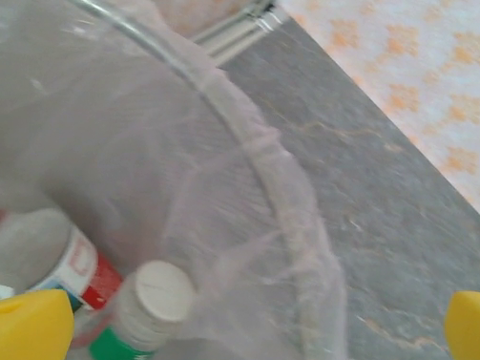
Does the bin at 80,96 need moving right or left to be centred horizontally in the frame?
right
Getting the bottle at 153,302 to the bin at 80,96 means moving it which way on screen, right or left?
left
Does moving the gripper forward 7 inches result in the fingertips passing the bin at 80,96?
yes
